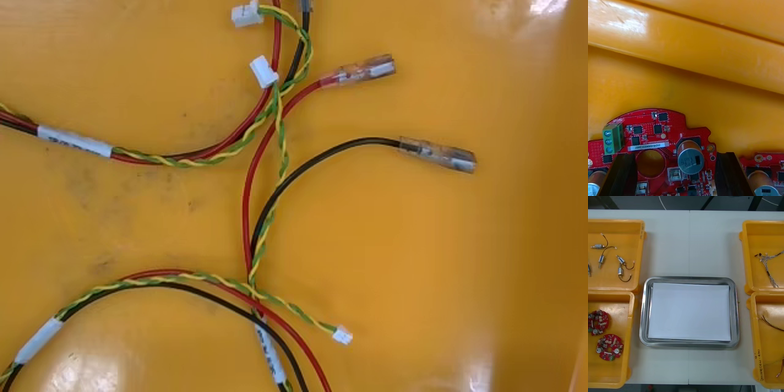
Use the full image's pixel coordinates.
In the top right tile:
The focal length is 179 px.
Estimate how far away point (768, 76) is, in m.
0.057
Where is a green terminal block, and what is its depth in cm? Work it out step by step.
Position in the image: (612, 137)
Opposite edges: (611, 123), (615, 153)
Span in the image = √((615 − 611)² + (153 − 123)²) = 30 px
Real span ≈ 1.9 cm
Distance from the camera = focal length × real span / span in the image = 179 × 1.9 / 30 = 11.3 cm
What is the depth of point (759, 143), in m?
0.130
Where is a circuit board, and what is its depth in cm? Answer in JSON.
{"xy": [664, 133], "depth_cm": 12.3}
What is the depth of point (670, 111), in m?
0.122
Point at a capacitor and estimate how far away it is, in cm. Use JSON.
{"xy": [690, 156], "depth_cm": 10.7}
